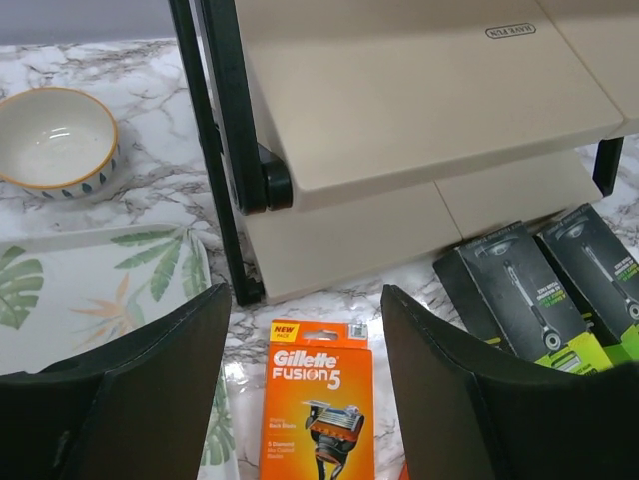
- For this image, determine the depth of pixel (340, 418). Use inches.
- 13.8 in.
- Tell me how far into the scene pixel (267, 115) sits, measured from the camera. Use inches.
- 8.1 in.
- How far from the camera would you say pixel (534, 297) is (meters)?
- 0.402 m.
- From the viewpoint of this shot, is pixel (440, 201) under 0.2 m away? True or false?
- False.
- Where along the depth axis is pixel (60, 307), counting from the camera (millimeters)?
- 353 mm.
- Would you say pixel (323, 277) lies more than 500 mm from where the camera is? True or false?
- False.
